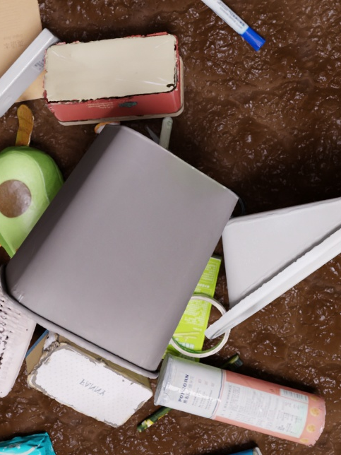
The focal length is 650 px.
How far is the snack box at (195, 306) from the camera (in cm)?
88.6
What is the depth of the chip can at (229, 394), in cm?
85.9
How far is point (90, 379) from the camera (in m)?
0.85
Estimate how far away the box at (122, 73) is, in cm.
80.3
